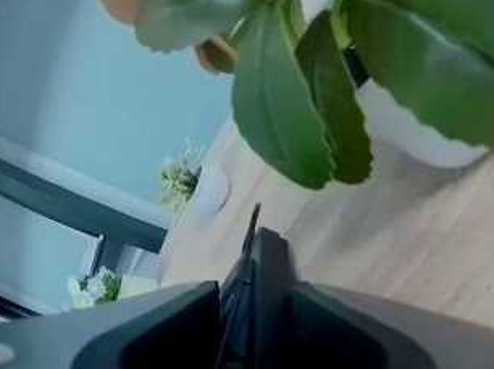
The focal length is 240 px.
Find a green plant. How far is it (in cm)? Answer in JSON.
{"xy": [178, 176], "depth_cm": 29.3}
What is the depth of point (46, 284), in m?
0.94
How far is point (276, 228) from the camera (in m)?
0.19
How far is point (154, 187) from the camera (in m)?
0.91
